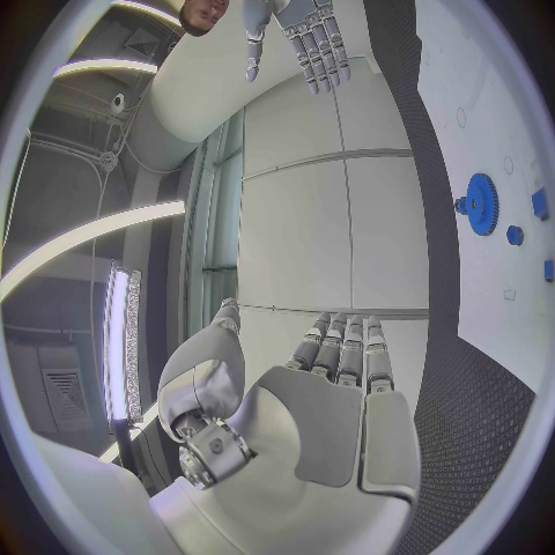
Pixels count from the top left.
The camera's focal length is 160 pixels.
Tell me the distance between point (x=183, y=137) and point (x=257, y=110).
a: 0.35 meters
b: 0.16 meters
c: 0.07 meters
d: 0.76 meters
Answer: d
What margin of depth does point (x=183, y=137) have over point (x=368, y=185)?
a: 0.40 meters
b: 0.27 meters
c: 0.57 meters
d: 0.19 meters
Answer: b
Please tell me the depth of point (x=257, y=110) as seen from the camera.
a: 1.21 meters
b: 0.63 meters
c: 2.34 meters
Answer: a
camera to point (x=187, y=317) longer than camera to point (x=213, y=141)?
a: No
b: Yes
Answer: a
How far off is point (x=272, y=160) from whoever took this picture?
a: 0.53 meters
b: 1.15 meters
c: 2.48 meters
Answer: b
